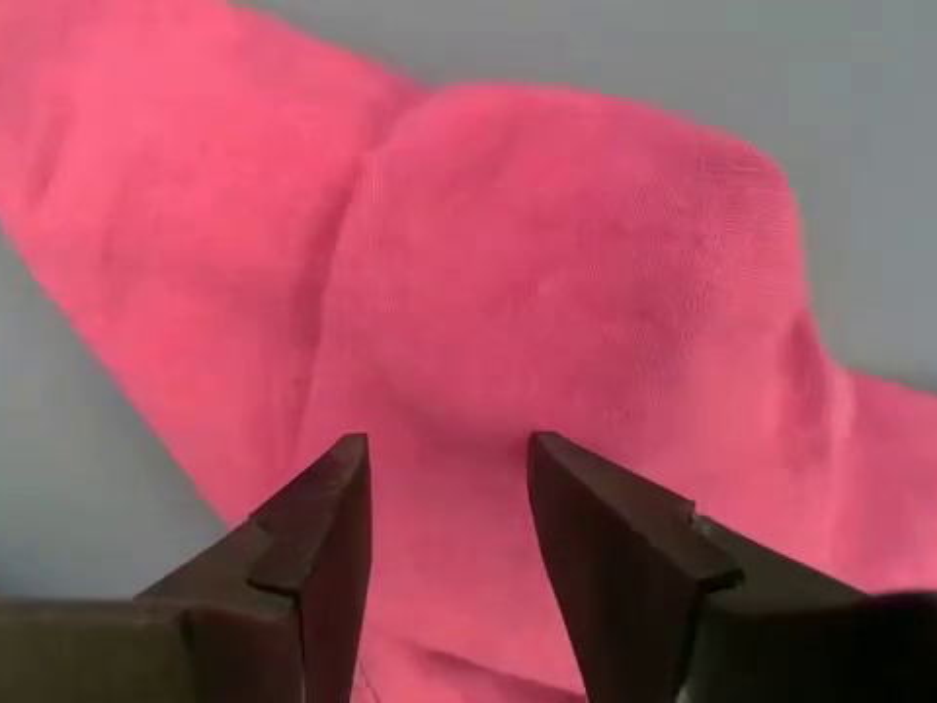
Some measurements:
Is the fingertip distance to the cloth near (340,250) shorter than 10cm?
Yes.

